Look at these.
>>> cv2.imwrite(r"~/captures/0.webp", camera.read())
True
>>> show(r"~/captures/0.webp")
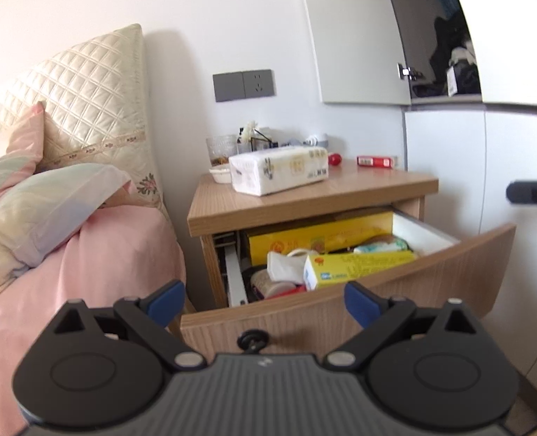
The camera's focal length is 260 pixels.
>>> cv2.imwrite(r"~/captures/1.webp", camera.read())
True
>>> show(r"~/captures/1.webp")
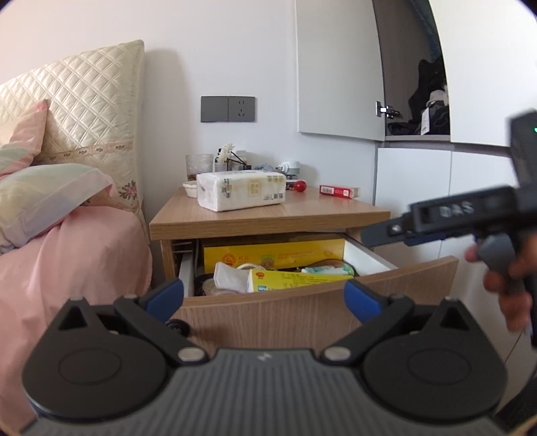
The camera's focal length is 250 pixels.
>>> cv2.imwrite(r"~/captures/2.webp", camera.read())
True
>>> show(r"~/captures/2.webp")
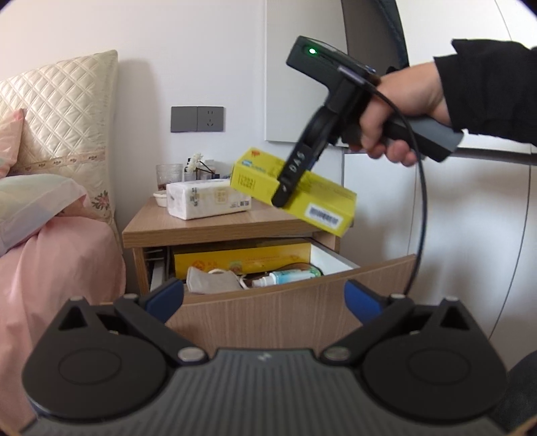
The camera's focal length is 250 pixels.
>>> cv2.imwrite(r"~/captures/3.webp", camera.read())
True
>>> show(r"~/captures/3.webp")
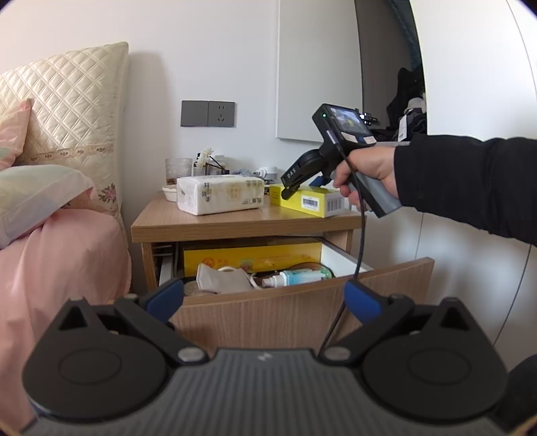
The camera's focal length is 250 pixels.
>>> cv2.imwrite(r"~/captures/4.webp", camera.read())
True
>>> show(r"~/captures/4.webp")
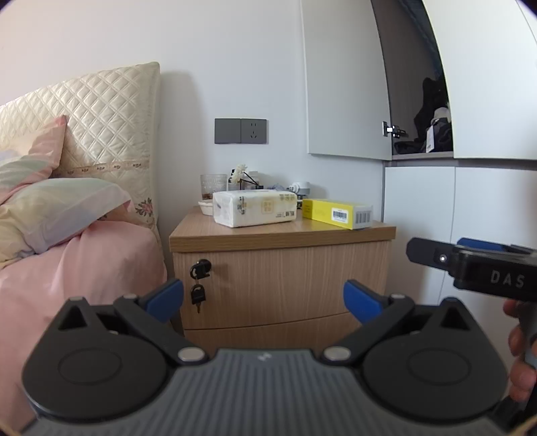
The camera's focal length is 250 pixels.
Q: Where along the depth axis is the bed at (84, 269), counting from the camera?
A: about 0.283 m
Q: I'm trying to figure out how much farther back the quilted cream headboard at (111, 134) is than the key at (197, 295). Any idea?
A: about 0.216 m
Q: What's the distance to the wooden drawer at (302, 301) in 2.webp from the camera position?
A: about 0.241 m
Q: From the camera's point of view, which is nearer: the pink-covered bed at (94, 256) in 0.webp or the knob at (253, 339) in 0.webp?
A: the knob
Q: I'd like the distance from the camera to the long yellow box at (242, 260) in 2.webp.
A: about 0.445 m
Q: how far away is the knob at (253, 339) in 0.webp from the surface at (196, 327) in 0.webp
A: about 0.040 m
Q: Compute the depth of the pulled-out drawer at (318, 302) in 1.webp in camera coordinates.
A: about 0.213 m
